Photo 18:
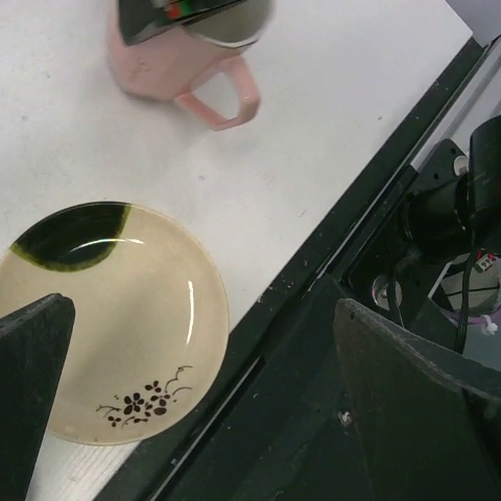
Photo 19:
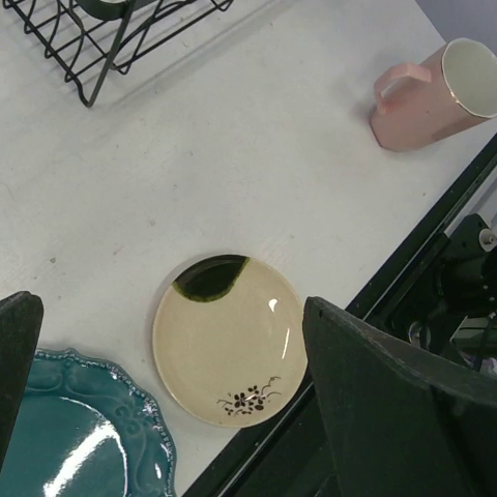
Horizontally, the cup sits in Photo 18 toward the left.
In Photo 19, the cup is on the right.
